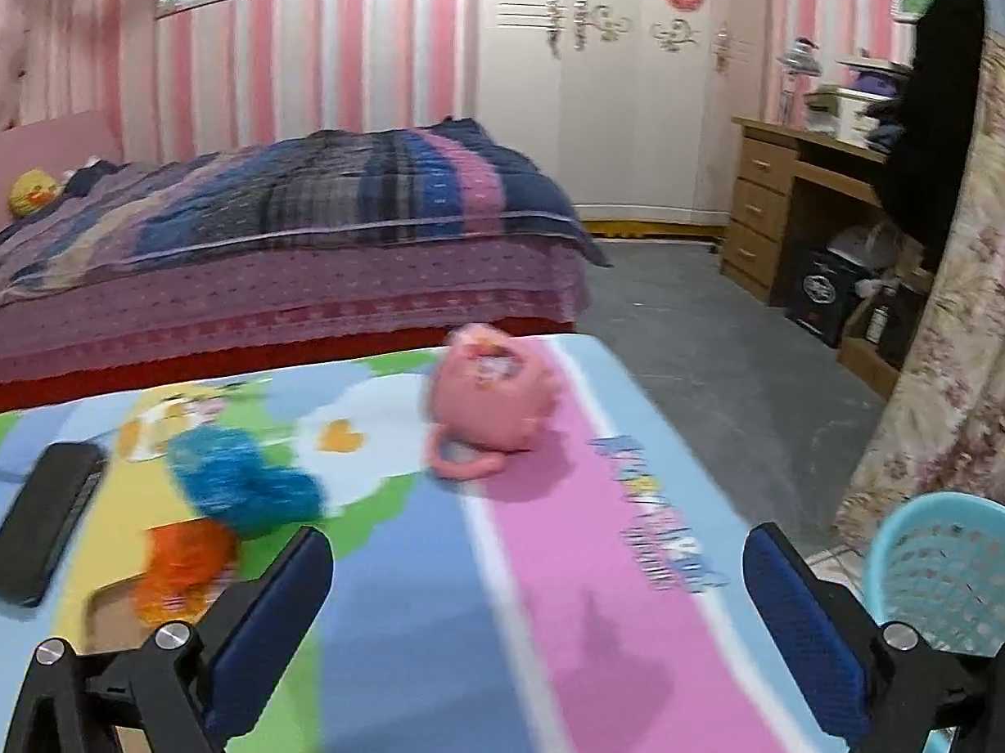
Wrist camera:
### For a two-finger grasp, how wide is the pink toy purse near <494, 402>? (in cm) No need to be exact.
Just about 8 cm.

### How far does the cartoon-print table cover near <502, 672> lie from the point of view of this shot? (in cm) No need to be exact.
About 21 cm from the camera.

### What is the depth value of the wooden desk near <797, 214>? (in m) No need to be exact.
1.70 m or so.

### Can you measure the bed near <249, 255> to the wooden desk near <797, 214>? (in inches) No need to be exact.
Estimated: 73 in.

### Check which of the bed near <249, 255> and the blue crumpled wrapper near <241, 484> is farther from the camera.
The bed, it's more distant.

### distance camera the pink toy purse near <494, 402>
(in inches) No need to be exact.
12 in or so.

